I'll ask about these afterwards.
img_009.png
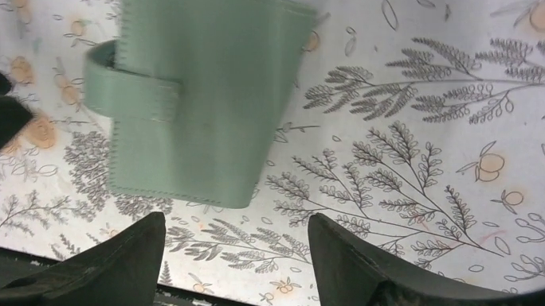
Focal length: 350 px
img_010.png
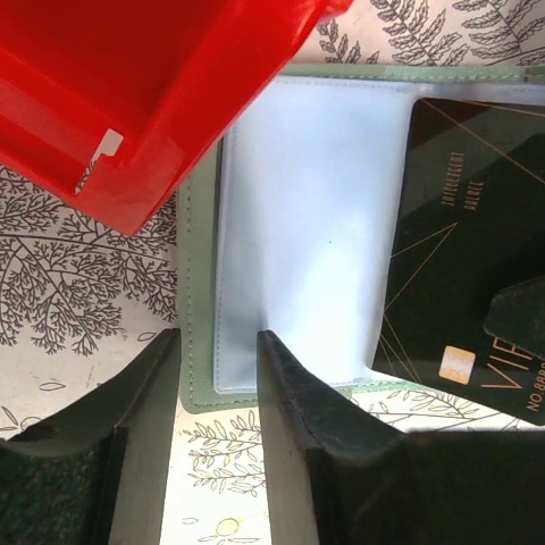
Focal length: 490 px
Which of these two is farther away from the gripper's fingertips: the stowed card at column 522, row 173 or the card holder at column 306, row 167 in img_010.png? the stowed card
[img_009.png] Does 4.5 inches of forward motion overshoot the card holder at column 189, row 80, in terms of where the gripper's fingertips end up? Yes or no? yes
